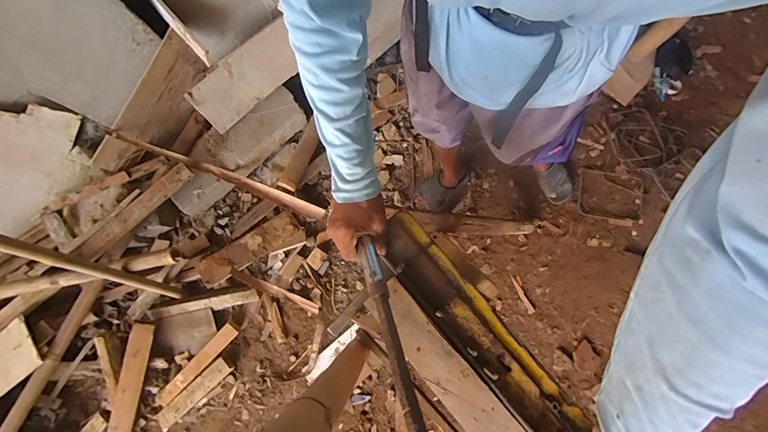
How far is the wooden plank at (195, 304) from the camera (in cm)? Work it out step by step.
Edge pixels: (147, 317), (256, 290)
Actual size ≈ 40.9 cm
Size in pixels = √((256 − 147)² + (317 − 290)²) = 112 px
Focal length ≈ 340 px
Depth = focal length × actual size ÷ size in pixels = 340 × 40.9 ÷ 112 = 124.2 cm
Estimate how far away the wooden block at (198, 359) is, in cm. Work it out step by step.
Edge pixels: (235, 325), (158, 405)
Actual size ≈ 39.6 cm
Size in pixels = √((235 − 158)² + (405 − 325)²) = 111 px
Depth = focal length × actual size ÷ size in pixels = 340 × 39.6 ÷ 111 = 121.3 cm
